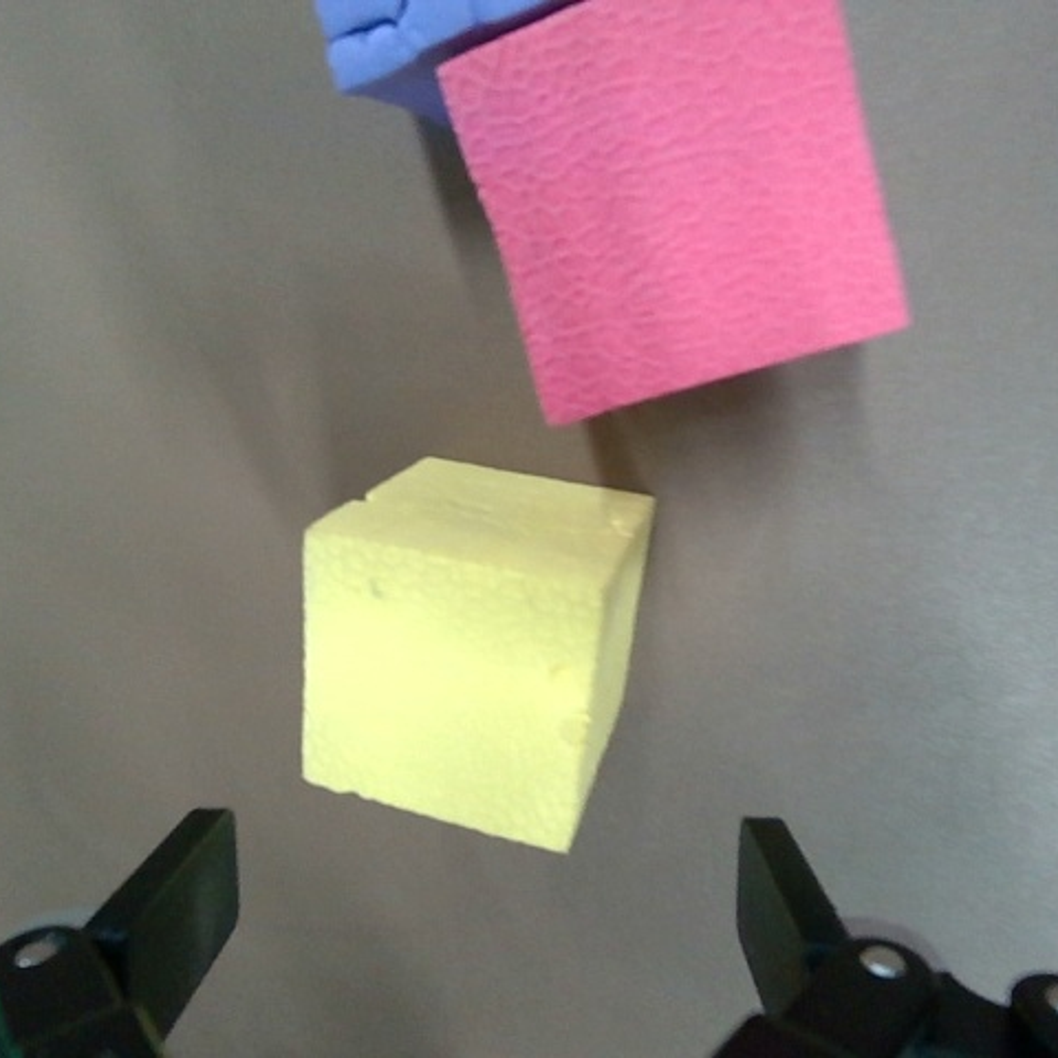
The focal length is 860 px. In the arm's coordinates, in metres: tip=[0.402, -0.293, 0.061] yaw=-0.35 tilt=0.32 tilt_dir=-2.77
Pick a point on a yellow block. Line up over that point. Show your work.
Yellow block: pixel (470, 660)
Spot straight below the gripper: (501, 833)
Error right in the picture ≈ -0.004 m
Error up in the picture ≈ 0.038 m
Picture right, in the arm's axes = (cos(yaw), sin(yaw)) = (cos(-0.35), sin(-0.35)) = (0.939, -0.343)
Picture up, in the arm's axes = (-sin(yaw), cos(yaw)) = (0.343, 0.939)
Move = error right * picture right + error up * picture up = -0.004 * (0.939, -0.343) + 0.038 * (0.343, 0.939) = (0.009, 0.037) m
Target = tip + move = (0.402, -0.293) + (0.009, 0.037) = (0.411, -0.256) m
Distance to move = sqrt(0.009^2 + 0.037^2) = 0.038 m
Lined up to begin with (within 0.02 m)? 0.038 >= 0.02, so no
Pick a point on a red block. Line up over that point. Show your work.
Red block: pixel (679, 199)
Spot straight below the gripper: (501, 833)
Error right in the picture ≈ 0.034 m
Error up in the picture ≈ 0.118 m
Picture right, in the arm's axes = (cos(yaw), sin(yaw)) = (cos(-0.35), sin(-0.35)) = (0.939, -0.343)
Picture up, in the arm's axes = (-sin(yaw), cos(yaw)) = (0.343, 0.939)
Move = error right * picture right + error up * picture up = 0.034 * (0.939, -0.343) + 0.118 * (0.343, 0.939) = (0.072, 0.099) m
Target = tip + move = (0.402, -0.293) + (0.072, 0.099) = (0.474, -0.194) m
Distance to move = sqrt(0.072^2 + 0.099^2) = 0.122 m
Lined up to begin with (within 0.02 m)? 0.122 >= 0.02, so no
